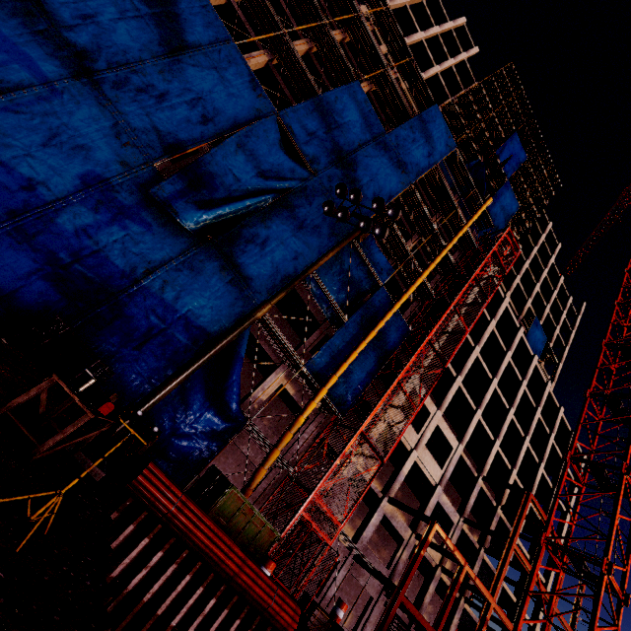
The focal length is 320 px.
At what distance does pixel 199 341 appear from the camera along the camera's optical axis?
14.4 metres

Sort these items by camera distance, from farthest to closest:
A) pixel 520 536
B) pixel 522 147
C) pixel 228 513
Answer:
pixel 522 147 → pixel 520 536 → pixel 228 513

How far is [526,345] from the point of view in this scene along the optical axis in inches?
1373

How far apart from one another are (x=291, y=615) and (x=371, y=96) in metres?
31.6

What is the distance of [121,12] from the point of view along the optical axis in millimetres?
14141

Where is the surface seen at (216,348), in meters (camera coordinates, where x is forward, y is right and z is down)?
(8.70, -2.73, 0.91)

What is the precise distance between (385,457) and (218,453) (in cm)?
946

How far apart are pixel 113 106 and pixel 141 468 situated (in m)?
14.7

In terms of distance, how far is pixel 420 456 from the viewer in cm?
2389

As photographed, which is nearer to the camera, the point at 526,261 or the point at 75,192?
the point at 75,192

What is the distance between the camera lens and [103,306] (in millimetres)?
12586

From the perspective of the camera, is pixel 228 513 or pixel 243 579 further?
pixel 228 513

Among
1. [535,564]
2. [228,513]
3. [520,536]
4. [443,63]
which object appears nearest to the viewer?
[228,513]

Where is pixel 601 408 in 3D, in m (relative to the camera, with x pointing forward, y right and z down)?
(21.45, 19.48, 6.34)

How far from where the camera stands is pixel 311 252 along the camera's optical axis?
717 inches

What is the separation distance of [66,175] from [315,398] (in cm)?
1450

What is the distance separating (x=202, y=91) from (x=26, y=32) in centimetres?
660

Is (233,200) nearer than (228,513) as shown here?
No

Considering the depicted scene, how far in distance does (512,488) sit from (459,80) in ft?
166

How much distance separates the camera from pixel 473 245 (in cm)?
2805

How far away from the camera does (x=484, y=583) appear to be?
3081cm

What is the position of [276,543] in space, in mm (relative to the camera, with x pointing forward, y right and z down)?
(14180, -1750, 10258)

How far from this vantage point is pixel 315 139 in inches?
761
